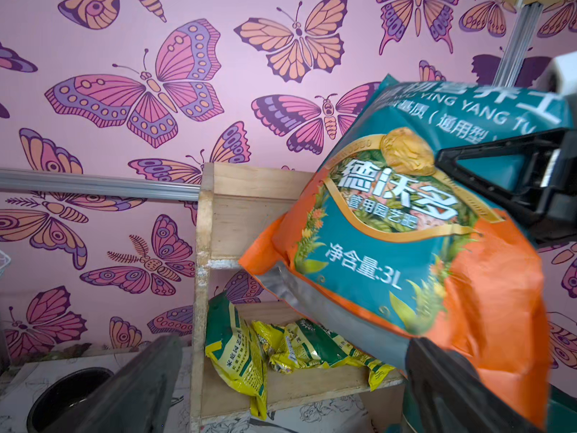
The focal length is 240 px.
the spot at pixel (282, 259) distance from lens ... 19.9 cm.
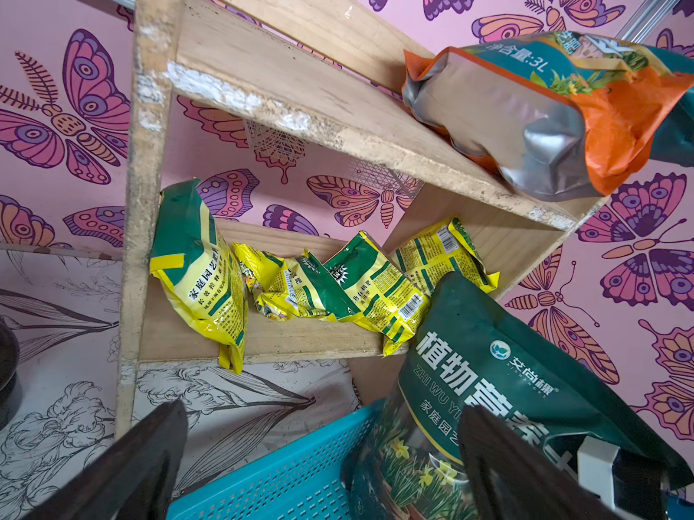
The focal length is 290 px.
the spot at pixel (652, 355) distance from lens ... 56.9 cm.
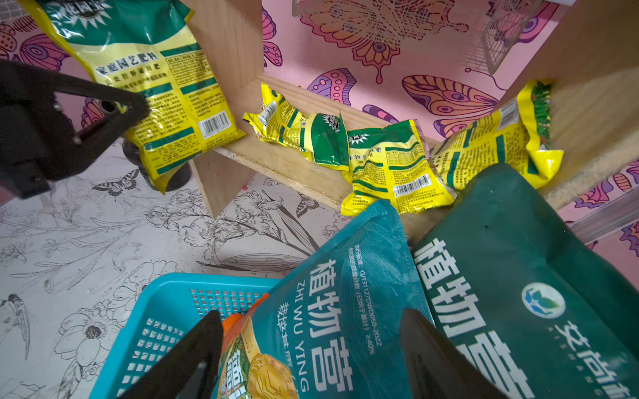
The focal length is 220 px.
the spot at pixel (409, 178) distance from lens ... 25.2 cm.
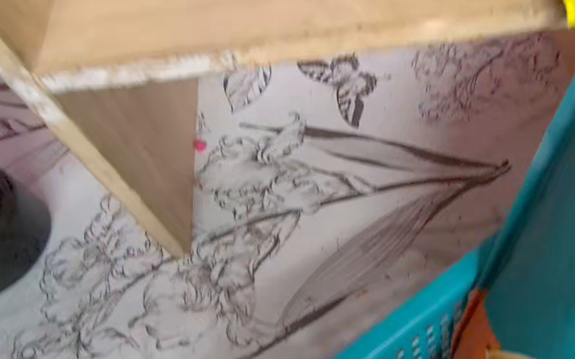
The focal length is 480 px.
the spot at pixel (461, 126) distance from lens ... 42.4 cm.
